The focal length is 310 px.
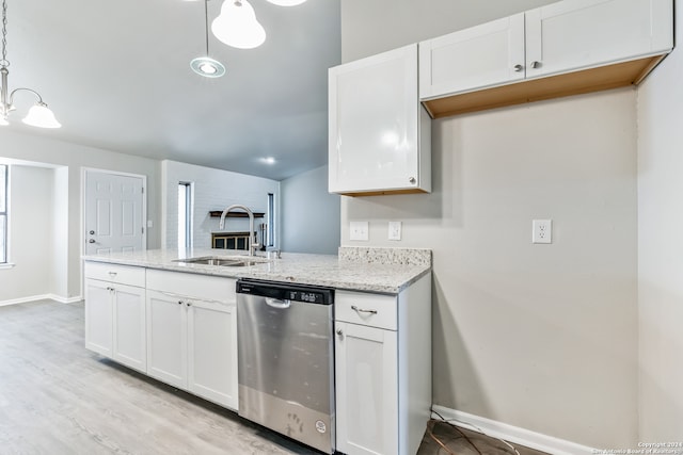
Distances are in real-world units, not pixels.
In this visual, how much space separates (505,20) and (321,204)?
6785 millimetres

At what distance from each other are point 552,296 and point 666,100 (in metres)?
0.96

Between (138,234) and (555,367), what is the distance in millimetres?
6019

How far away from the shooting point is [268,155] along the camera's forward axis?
623cm

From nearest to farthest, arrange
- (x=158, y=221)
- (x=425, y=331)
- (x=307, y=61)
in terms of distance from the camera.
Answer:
1. (x=425, y=331)
2. (x=307, y=61)
3. (x=158, y=221)

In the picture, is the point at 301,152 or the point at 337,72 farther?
the point at 301,152

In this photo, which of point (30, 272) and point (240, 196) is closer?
point (30, 272)

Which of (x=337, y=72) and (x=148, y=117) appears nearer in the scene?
(x=337, y=72)

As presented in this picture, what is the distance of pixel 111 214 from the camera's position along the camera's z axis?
5074 millimetres

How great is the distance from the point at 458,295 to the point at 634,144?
3.63ft

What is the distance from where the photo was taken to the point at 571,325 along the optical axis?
1562mm

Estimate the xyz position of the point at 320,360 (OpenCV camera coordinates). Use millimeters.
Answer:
(-98, 629, 1459)

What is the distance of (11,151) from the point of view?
4.13 meters

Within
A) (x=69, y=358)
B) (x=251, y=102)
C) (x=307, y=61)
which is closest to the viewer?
(x=69, y=358)

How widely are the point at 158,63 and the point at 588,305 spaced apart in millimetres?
4159

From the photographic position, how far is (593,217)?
4.96 feet

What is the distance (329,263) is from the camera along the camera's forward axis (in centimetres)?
204

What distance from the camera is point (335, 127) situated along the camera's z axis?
1.90 meters

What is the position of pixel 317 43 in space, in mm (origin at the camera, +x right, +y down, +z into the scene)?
(-237, -1823, 3055)

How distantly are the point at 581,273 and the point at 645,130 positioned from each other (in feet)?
2.29

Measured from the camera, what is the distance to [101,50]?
3016mm

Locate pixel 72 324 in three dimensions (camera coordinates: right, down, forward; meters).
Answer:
(-3.15, 1.13, 3.61)

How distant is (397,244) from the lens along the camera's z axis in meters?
2.00
